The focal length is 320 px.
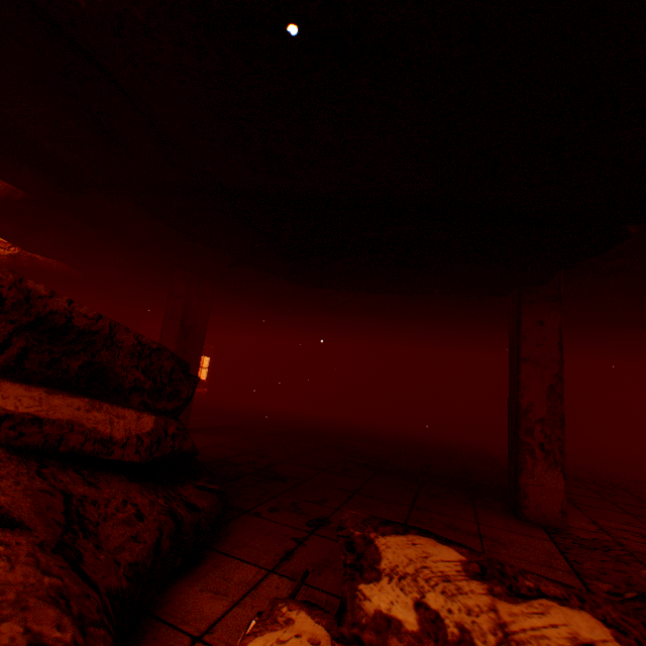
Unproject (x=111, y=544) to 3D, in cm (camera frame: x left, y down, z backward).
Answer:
(78, 81, -119)

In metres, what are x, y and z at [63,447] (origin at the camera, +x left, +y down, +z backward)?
(1.07, 0.51, -1.33)

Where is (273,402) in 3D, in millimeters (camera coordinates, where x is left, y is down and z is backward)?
(1981, 3141, -12805)

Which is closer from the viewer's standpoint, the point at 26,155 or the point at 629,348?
the point at 26,155

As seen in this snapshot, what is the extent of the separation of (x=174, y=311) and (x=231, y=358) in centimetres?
907

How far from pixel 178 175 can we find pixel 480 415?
10.6 m

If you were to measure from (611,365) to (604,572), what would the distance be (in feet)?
31.0

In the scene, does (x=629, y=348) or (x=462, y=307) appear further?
(x=629, y=348)

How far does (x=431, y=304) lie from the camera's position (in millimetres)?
5500

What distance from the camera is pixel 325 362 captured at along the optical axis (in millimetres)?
12367

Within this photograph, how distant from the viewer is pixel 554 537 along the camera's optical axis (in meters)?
2.70

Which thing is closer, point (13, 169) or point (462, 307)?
point (13, 169)

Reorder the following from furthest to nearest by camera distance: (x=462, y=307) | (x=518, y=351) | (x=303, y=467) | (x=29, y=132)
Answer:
(x=462, y=307) > (x=303, y=467) > (x=518, y=351) > (x=29, y=132)

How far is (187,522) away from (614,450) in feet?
37.6

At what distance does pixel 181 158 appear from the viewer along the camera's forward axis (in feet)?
7.00

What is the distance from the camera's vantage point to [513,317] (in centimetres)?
363

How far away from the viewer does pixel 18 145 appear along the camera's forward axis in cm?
265

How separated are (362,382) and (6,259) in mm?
9905

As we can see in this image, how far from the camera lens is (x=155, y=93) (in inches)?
61.2

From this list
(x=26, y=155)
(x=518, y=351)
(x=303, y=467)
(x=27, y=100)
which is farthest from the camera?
(x=303, y=467)

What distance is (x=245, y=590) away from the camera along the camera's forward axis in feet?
5.10

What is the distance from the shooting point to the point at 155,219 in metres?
3.37

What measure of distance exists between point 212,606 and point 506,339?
8.26m
